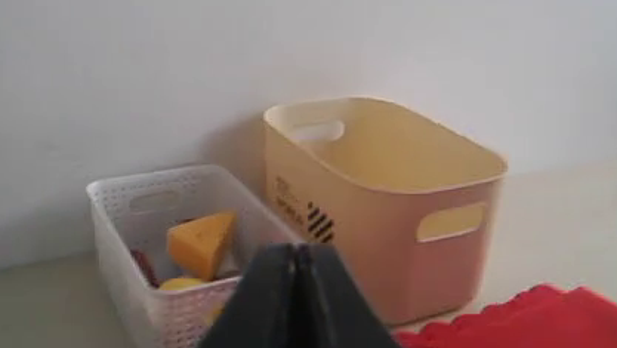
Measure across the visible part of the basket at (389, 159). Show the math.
Real size ~ 22.9 cm
Edges: (267, 185), (488, 235)
Apparent size = sqrt((488 - 267)**2 + (235 - 185)**2) = 227 px
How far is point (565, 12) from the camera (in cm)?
97.1
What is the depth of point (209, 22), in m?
0.736
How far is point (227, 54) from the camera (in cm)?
75.7
